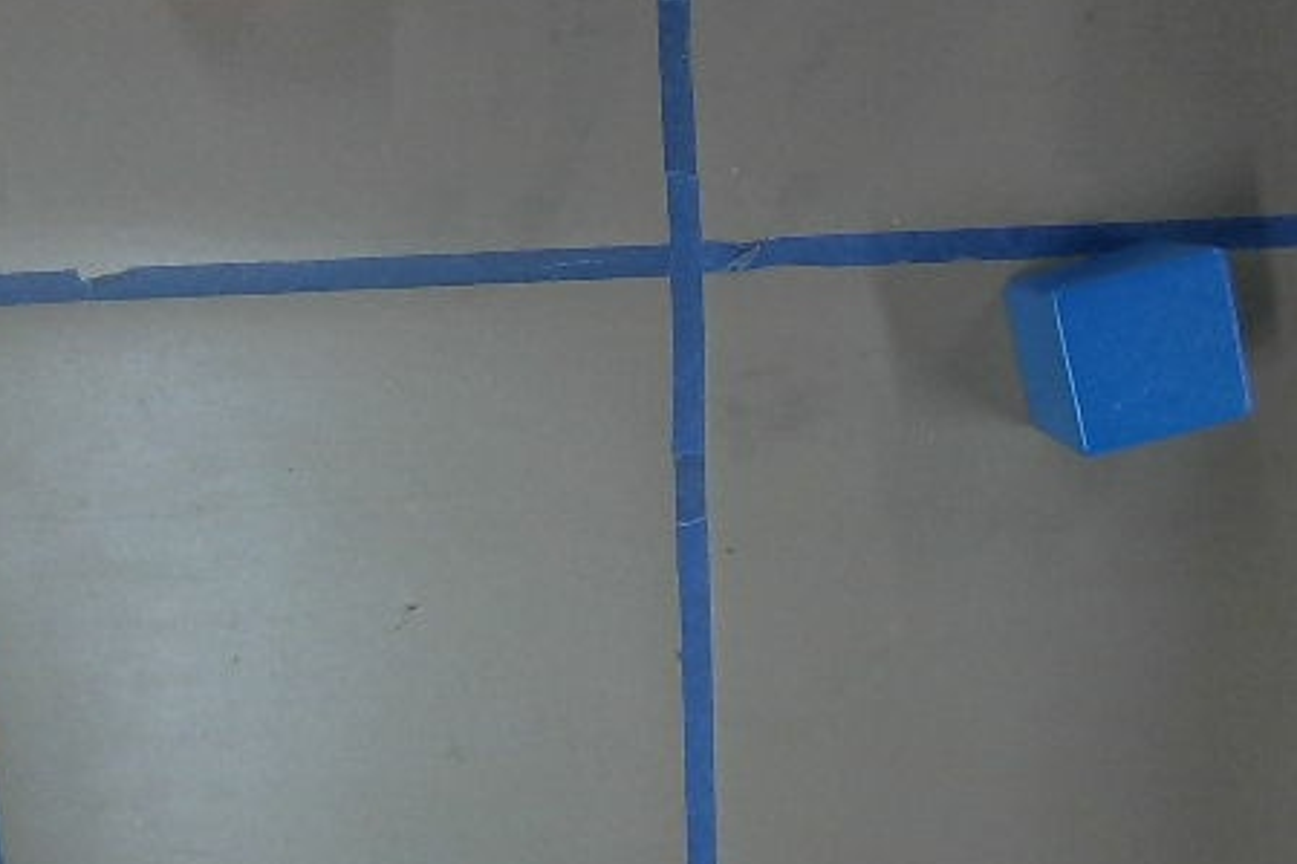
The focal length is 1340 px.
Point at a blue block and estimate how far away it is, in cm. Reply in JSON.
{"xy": [1128, 339], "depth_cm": 37.0}
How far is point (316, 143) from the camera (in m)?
0.411
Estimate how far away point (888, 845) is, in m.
0.457
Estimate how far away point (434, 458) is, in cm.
43.1
